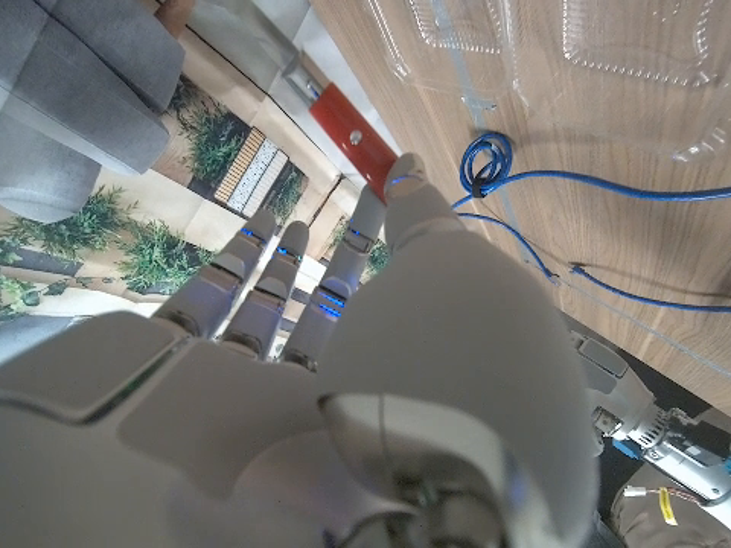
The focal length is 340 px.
Does the camera see pixel (367, 43) from a shorter distance than pixel (545, 43)?
Answer: Nope.
In terms of distance to the camera, which is greater: the container at (591, 37) or pixel (683, 171)?
Answer: Of the container at (591, 37) and pixel (683, 171), the more distant from the viewpoint is pixel (683, 171).
Is pixel (654, 64) or is pixel (532, 262) the farther one from the camera?
Answer: From the camera's viewpoint, the farther of pixel (654, 64) and pixel (532, 262) is pixel (532, 262).
Where along the depth axis is pixel (226, 102), counting from the camera?
Answer: Relative to the camera, pixel (226, 102) sits at a depth of 50.8 centimetres.
Estimate depth: pixel (58, 43).
Answer: In this image, the depth of pixel (58, 43) is roughly 39.2 centimetres.
Find the distance between pixel (226, 102) and the container at (591, 37).
Answer: The vector from pixel (226, 102) to the container at (591, 37) has a length of 45.5 centimetres.
